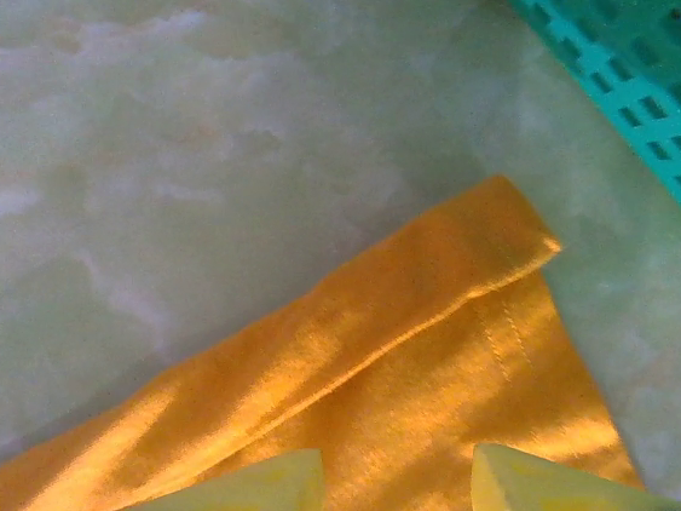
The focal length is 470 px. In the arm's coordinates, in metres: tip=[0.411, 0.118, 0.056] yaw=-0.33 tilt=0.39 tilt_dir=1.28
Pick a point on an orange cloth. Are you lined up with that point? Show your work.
Orange cloth: at (430, 350)
Where the gripper would land: (399, 410)
Gap right in the image ≈ 0.009 m
Gap up in the image ≈ 0.016 m
Image right, in the arm's axes = (cos(yaw), sin(yaw)) = (cos(-0.33), sin(-0.33)) = (0.946, -0.324)
Image up, in the arm's axes = (-sin(yaw), cos(yaw)) = (0.324, 0.946)
Move = gap right × image right + gap up × image up = 0.009 × (0.946, -0.324) + 0.016 × (0.324, 0.946) = (0.014, 0.012) m
New position = tip + move = (0.411, 0.118) + (0.014, 0.012) = (0.425, 0.130) m
Distance to move = √(0.014² + 0.012²) = 0.018 m
Lined up (within 0.02 m)? 0.018 < 0.02, so yes
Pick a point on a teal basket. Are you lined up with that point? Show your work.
Teal basket: at (674, 65)
Where the gripper would land: (399, 410)
Gap right in the image ≈ 0.049 m
Gap up in the image ≈ 0.073 m
Image right, in the arm's axes = (cos(yaw), sin(yaw)) = (cos(-0.33), sin(-0.33)) = (0.946, -0.324)
Image up, in the arm's axes = (-sin(yaw), cos(yaw)) = (0.324, 0.946)
Move = gap right × image right + gap up × image up = 0.049 × (0.946, -0.324) + 0.073 × (0.324, 0.946) = (0.070, 0.053) m
New position = tip + move = (0.411, 0.118) + (0.070, 0.053) = (0.481, 0.171) m
Distance to move = √(0.070² + 0.053²) = 0.088 m
Lined up (within 0.02 m)? 0.088 ≥ 0.02, so no
